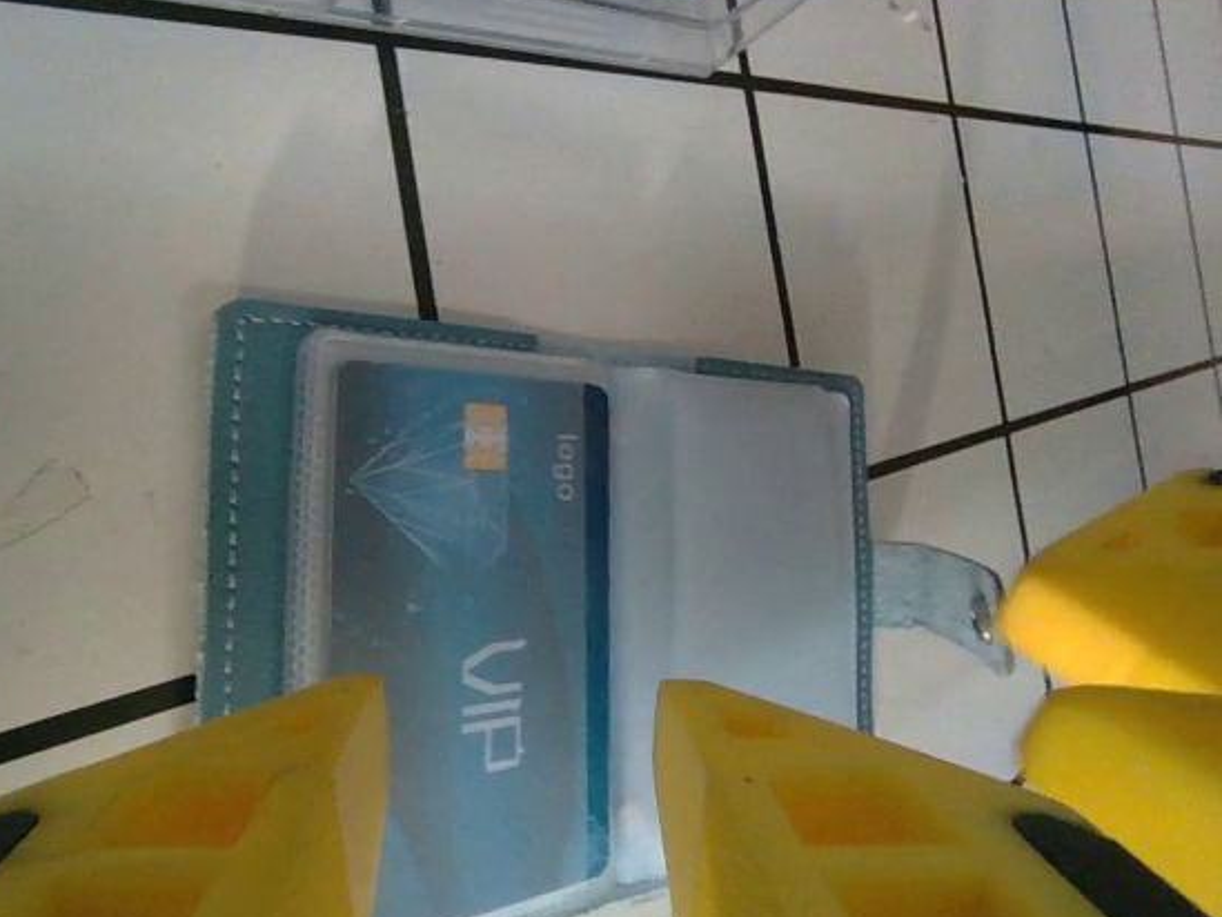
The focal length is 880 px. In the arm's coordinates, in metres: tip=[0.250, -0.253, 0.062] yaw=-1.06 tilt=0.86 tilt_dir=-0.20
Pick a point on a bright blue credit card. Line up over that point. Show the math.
Bright blue credit card: at (472, 475)
Going straight down, the gripper lands at: (336, 672)
Error right in the image ≈ 0.022 m
Error up in the image ≈ 0.029 m
Image right, in the arm's axes = (cos(yaw), sin(yaw)) = (cos(-1.06), sin(-1.06)) = (0.489, -0.872)
Image up, in the arm's axes = (-sin(yaw), cos(yaw)) = (0.872, 0.489)
Move = error right · image right + error up · image up = 0.022 · (0.489, -0.872) + 0.029 · (0.872, 0.489) = (0.036, -0.005) m
Target = tip + move = (0.250, -0.253) + (0.036, -0.005) = (0.286, -0.258) m
Length of the move = √(0.036² + (-0.005)²) = 0.036 m
Lined up before the move (within 0.02 m)? 0.036 ≥ 0.02, so no
